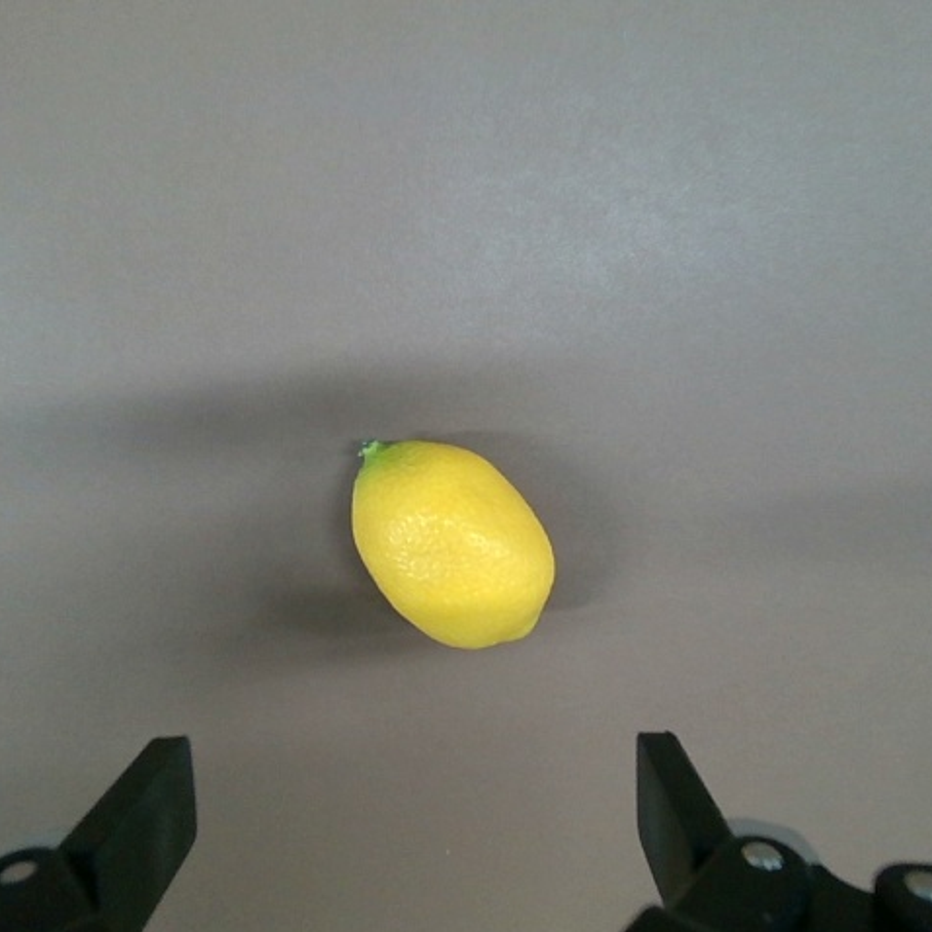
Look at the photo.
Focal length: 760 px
Measure the width of the lemon from the image. Give it in millimeters. Answer in JSON.
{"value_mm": 74}
the depth at the lemon? Give it in millimeters. Answer in JSON.
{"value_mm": 275}
